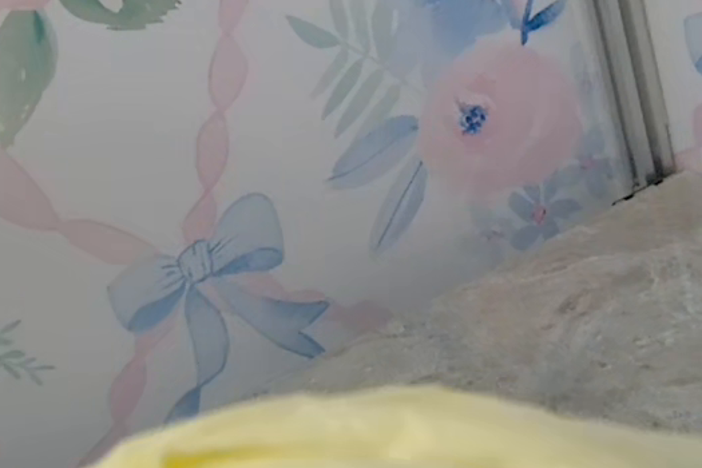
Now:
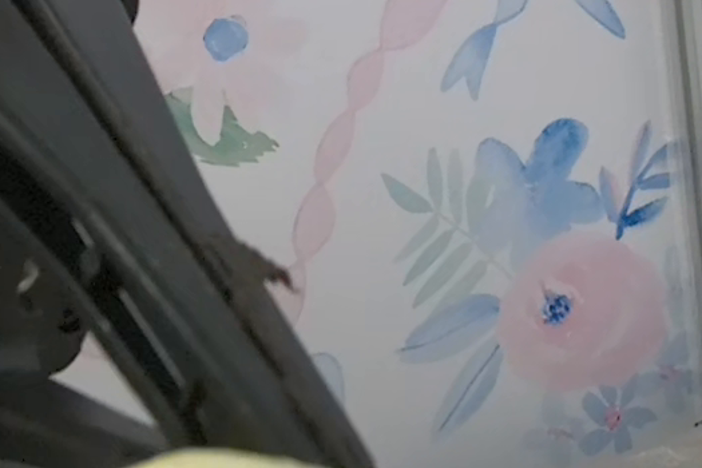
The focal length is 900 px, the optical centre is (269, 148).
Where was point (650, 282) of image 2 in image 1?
[560, 80]
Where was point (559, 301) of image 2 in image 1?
[474, 111]
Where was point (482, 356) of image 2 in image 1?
[407, 174]
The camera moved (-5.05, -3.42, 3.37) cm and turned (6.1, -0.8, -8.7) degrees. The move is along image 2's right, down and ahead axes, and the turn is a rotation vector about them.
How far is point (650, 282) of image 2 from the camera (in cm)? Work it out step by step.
Match in image 1: (560, 80)
Lens distortion: small, but non-square pixels can throw off triangulation
Depth ≈ 71.4 cm
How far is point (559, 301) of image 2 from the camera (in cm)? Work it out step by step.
Match in image 1: (474, 111)
Lens distortion: small, but non-square pixels can throw off triangulation
Depth ≈ 69.5 cm
